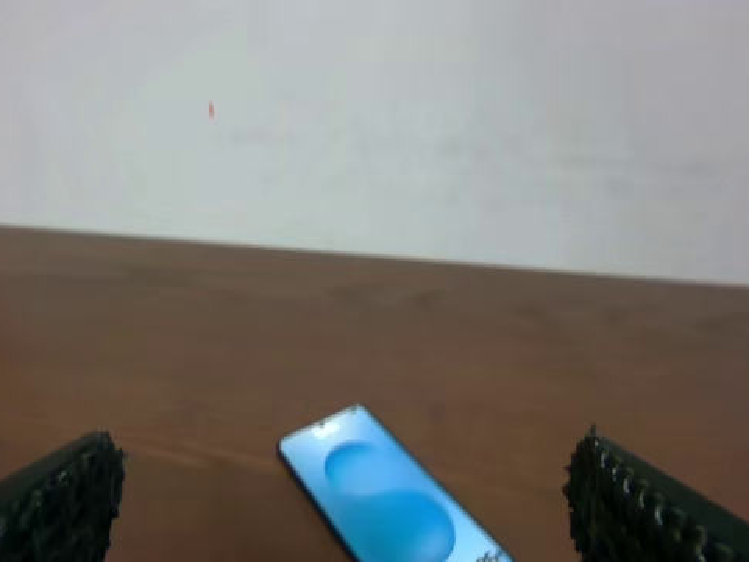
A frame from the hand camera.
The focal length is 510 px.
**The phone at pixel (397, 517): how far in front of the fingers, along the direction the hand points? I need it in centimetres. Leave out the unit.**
14.1

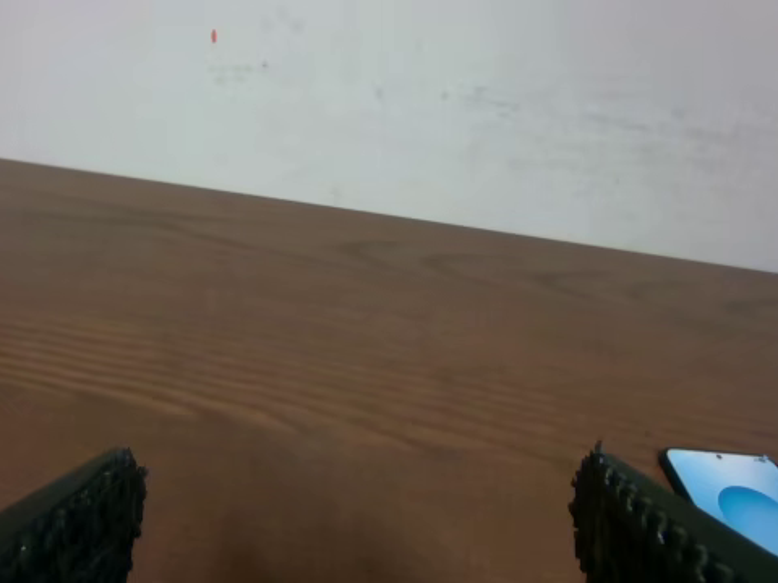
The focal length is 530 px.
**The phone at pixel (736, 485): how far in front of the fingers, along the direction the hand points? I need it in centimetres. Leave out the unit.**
16.0

